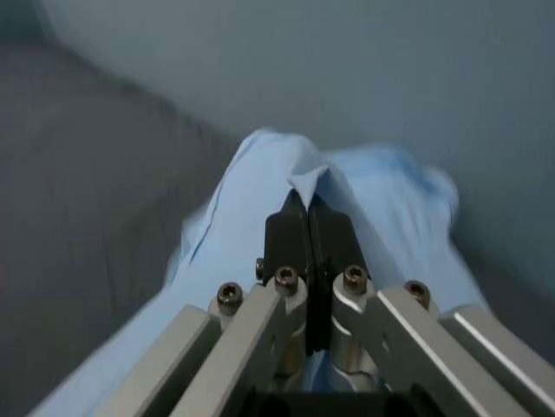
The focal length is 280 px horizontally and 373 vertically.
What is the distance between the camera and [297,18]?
53.3cm

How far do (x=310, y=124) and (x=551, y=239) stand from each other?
0.433 metres

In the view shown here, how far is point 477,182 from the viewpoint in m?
0.469

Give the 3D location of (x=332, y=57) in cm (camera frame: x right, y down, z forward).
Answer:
(10.7, -21.4, 52.4)

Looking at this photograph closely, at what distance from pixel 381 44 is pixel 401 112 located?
0.306ft

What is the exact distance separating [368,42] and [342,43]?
45 millimetres

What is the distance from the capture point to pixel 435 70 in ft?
1.453

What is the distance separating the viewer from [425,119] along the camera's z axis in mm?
479

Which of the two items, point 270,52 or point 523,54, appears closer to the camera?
point 523,54

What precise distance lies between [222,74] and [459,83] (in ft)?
1.630

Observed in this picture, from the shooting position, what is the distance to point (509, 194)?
45.0cm

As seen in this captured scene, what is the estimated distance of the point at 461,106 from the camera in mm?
442

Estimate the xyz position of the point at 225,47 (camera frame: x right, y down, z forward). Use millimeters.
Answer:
(-114, -283, 649)

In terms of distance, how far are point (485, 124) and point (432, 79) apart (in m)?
0.095

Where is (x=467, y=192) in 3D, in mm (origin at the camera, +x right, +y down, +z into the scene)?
(334, -24, 483)

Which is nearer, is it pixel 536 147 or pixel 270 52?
pixel 536 147

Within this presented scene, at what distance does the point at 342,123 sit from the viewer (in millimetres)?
566

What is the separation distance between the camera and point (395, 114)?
502 mm

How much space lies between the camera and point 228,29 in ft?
2.054

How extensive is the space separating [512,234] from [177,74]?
77.4cm

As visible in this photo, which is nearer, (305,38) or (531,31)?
(531,31)
